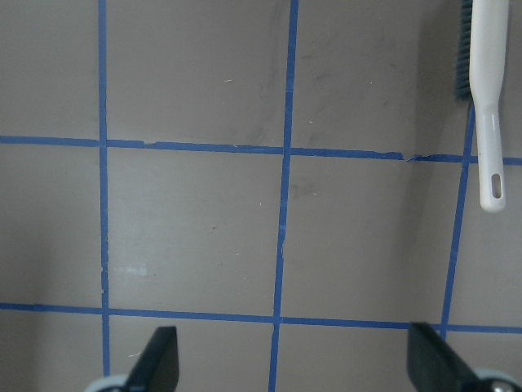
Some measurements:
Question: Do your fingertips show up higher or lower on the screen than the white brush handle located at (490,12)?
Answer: Lower.

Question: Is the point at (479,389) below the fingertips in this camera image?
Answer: Yes.

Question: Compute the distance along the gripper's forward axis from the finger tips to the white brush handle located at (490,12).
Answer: 11.3 inches.

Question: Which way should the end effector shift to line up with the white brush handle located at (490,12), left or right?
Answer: Right.

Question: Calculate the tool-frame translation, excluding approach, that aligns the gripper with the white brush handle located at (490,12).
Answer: 9.4 inches right, 9.2 inches up.

